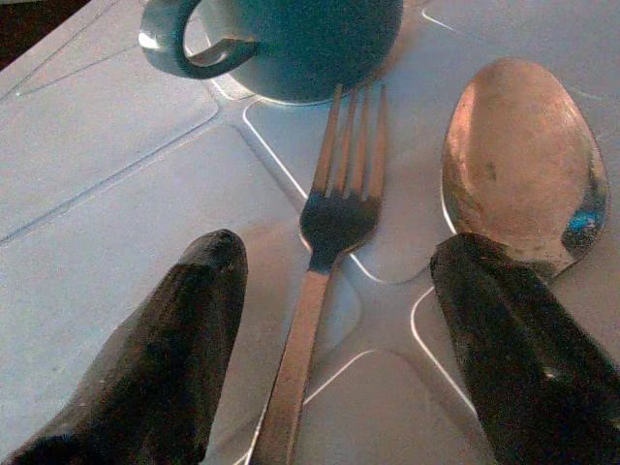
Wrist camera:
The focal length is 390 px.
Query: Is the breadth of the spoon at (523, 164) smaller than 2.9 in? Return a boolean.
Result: True
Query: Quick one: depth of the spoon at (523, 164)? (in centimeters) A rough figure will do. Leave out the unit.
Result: 10
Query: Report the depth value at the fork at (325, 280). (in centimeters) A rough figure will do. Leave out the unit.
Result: 10
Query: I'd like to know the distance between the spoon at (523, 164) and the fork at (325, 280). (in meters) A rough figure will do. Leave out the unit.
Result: 0.06
